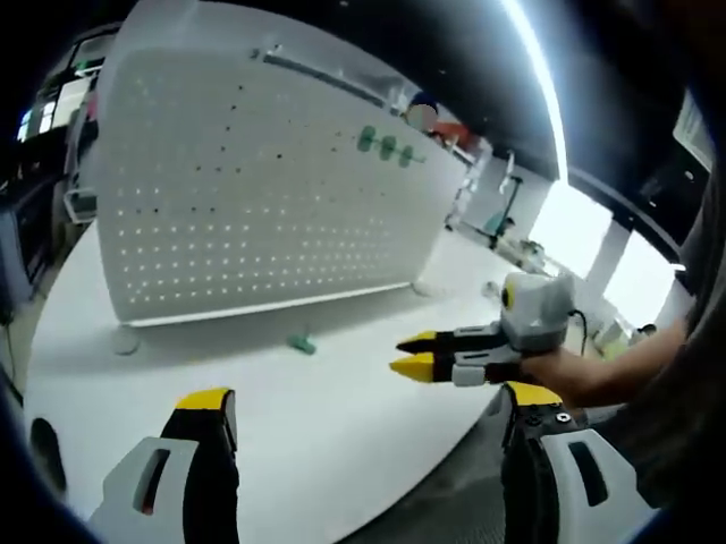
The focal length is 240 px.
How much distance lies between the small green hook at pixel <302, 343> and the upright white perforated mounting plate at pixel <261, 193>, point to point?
229 mm
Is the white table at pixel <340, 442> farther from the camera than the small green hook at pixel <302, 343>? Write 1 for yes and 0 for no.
0
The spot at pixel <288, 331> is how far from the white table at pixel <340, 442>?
199 mm
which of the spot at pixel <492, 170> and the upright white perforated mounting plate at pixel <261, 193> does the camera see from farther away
The spot at pixel <492, 170>
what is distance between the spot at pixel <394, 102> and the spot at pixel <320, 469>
3051 mm
